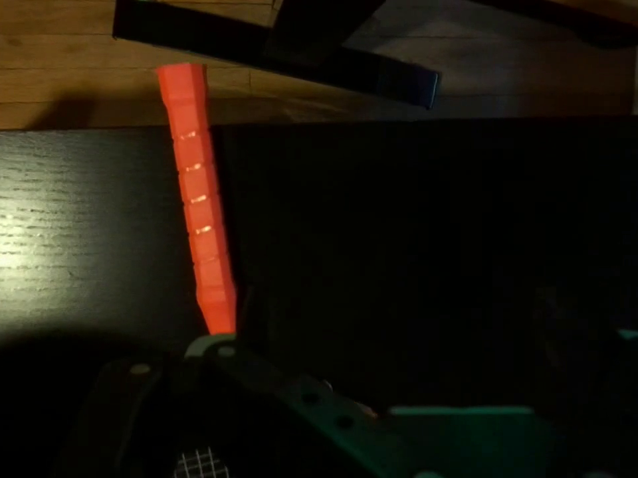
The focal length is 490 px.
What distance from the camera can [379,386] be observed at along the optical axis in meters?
0.38

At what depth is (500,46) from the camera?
1.14m

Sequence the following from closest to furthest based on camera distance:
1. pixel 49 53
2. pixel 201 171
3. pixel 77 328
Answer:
pixel 201 171 → pixel 77 328 → pixel 49 53

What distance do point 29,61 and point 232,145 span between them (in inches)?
35.67

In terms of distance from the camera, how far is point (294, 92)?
1.06 meters

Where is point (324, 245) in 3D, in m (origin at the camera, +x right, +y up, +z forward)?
(0.004, -0.005, 0.356)

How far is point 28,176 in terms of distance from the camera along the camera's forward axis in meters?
0.32

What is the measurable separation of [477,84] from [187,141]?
1.01 metres

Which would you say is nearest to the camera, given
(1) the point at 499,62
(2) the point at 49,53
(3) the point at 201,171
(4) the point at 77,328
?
(3) the point at 201,171

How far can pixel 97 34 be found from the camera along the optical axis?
3.307 feet

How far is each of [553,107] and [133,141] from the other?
3.730 feet

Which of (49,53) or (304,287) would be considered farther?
(49,53)

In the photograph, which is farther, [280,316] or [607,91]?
[607,91]

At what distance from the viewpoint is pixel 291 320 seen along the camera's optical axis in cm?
36.1

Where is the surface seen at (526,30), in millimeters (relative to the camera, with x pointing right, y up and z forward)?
(482, 488, 1146)

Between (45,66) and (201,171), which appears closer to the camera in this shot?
(201,171)

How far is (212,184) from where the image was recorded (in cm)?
30.2

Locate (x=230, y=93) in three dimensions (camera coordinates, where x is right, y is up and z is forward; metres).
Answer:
(-0.189, 0.309, 1.036)

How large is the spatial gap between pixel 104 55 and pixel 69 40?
7.3 centimetres

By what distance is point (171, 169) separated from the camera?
33.0 cm

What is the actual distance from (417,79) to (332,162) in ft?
2.51

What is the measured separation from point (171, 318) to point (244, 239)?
0.250ft

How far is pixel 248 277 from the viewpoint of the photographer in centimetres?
35.0
